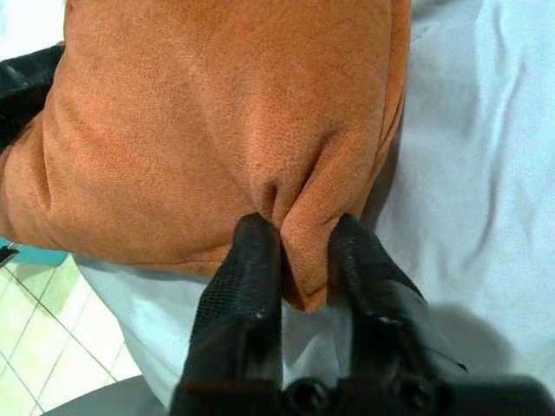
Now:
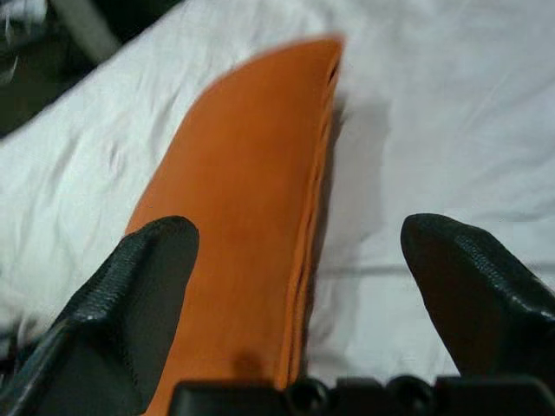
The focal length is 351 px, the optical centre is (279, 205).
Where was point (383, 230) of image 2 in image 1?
out of view
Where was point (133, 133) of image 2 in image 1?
out of view
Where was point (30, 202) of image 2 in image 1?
out of view
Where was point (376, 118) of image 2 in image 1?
out of view
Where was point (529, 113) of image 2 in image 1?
out of view
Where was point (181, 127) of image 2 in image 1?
out of view
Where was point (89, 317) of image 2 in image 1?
on the gripper
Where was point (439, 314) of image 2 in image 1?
on the gripper
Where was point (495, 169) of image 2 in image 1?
out of view
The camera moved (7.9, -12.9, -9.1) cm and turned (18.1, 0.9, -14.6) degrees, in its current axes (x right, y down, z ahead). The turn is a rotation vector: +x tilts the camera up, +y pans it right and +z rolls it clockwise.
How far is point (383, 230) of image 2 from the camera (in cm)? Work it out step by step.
Same point in image 1: out of view, so can't triangulate
Depth ≈ 29.4 cm
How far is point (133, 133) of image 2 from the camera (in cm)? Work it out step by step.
Same point in image 1: out of view, so can't triangulate
Depth ≈ 59.2 cm
